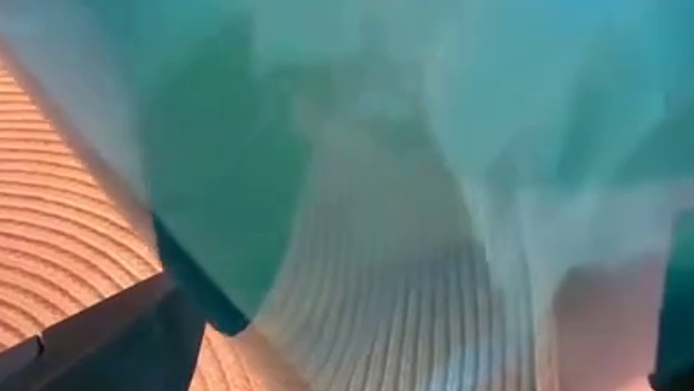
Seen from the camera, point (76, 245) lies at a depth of 19 cm.
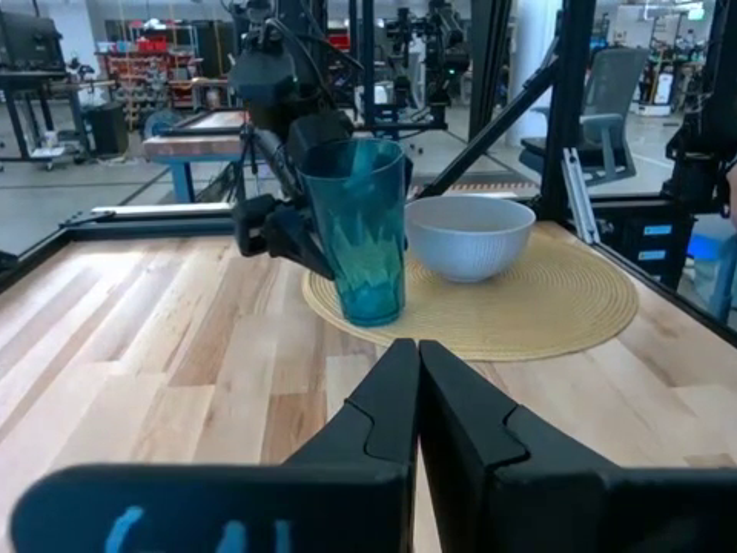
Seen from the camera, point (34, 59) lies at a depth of 412 cm.
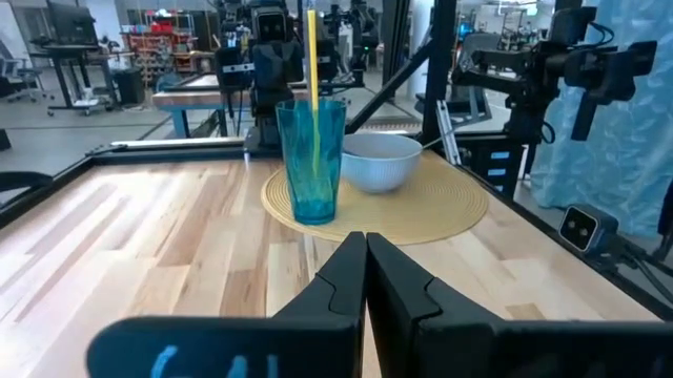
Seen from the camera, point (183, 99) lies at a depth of 158 cm.
